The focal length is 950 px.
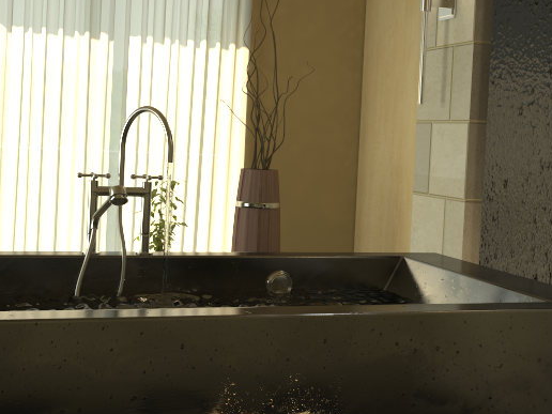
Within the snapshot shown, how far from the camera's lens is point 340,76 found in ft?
17.9

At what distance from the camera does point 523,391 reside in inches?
89.6

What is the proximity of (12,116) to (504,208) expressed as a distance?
2.67 metres

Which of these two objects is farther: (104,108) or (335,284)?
(104,108)

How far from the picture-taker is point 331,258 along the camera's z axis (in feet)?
10.3

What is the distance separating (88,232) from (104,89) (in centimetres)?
224

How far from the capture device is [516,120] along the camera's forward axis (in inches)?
133

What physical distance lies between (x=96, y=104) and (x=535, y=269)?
2649 mm

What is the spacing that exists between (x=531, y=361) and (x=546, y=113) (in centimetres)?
119

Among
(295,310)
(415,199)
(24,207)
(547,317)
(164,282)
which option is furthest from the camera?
(24,207)

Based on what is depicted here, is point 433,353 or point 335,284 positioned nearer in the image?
point 433,353

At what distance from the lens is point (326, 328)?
82.8 inches

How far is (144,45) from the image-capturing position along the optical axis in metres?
5.06

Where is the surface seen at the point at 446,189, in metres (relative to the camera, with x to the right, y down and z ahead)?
(0.69, -0.07, 3.83)

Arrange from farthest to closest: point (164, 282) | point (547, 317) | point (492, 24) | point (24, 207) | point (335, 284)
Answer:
point (24, 207), point (492, 24), point (335, 284), point (164, 282), point (547, 317)

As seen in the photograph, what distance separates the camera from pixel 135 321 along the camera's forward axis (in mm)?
1969

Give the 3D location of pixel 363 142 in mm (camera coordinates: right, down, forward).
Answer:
(506, -373, 5476)

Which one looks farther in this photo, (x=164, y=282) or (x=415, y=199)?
(x=415, y=199)

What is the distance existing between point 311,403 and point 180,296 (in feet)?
2.95

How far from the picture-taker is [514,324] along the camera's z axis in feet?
7.39

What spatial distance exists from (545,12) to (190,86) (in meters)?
2.40

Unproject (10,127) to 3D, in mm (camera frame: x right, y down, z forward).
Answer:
(-1357, -406, 4902)

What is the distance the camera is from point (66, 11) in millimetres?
4924
